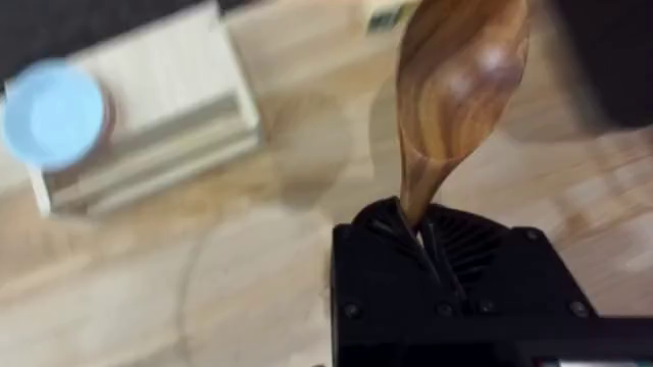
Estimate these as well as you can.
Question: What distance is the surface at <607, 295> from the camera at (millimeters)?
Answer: 327

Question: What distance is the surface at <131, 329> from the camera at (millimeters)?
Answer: 332

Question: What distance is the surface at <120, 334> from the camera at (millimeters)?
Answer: 331

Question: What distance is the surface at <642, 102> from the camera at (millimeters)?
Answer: 273

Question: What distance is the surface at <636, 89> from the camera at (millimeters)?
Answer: 273

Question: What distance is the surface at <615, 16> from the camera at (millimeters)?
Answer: 266

